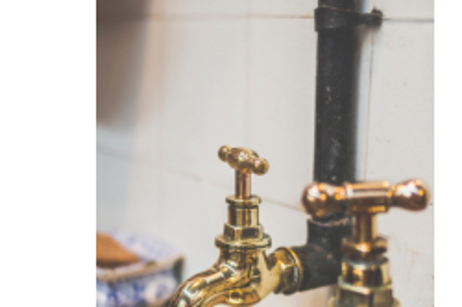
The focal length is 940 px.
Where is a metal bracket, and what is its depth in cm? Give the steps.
Pixel: (342, 19)
Endpoints: (313, 17), (379, 19)
Span in pixels = sqrt((379 - 313)^2 + (19 - 17)^2) = 66 px
Actual span: about 4.2 cm
Distance = focal length * actual span / span in pixels = 940 * 4.2 / 66 = 59.8 cm
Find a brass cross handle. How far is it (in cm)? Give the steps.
Pixel: (364, 198)
Endpoints: (302, 200), (427, 195)
Span in pixels = sqrt((427 - 302)^2 + (200 - 195)^2) = 125 px
Actual span: about 5.5 cm
Distance = focal length * actual span / span in pixels = 940 * 5.5 / 125 = 41.4 cm
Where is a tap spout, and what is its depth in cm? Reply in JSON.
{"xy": [230, 285], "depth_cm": 56.4}
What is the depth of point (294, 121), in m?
0.687
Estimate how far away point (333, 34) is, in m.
0.595
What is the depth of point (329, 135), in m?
0.609
